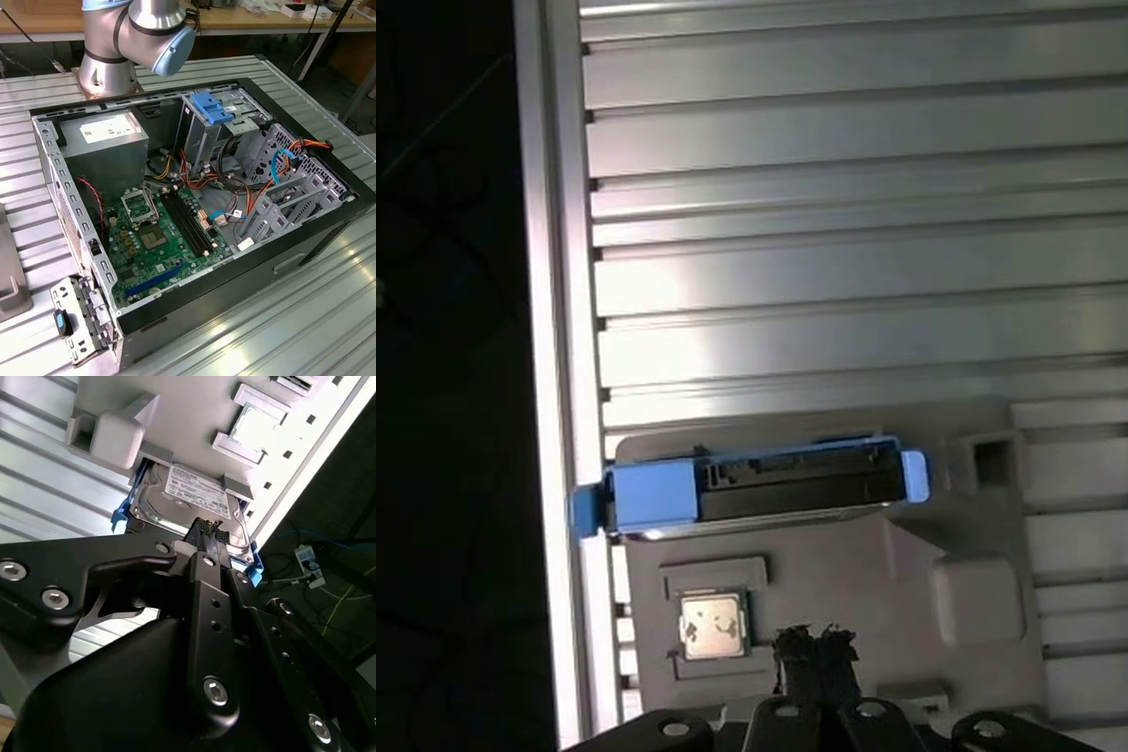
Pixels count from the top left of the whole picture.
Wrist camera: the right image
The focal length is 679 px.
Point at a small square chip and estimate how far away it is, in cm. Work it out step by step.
Pixel: (713, 624)
Endpoints: (678, 627), (748, 622)
Apparent span = √((748 - 678)² + (627 - 622)²) = 70 px
Physical span ≈ 3.6 cm
Depth = focal length · physical span / apparent span = 679 · 3.6 / 70 = 34.9 cm
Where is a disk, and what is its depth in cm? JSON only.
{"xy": [749, 486], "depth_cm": 21.9}
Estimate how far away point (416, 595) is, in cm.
116.5
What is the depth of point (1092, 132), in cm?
37.9
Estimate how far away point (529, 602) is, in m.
1.168
